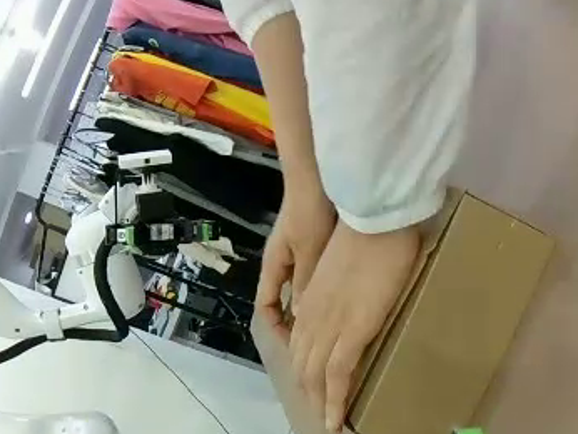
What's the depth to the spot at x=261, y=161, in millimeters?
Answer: 2127 millimeters
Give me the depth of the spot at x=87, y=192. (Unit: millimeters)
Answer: 2112 millimeters
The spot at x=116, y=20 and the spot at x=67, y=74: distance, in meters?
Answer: 4.603 meters
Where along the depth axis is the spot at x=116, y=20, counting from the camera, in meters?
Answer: 2.066 meters
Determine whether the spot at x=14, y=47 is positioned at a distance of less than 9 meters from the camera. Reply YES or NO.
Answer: YES
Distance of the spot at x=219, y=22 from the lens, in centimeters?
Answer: 204.8 centimeters
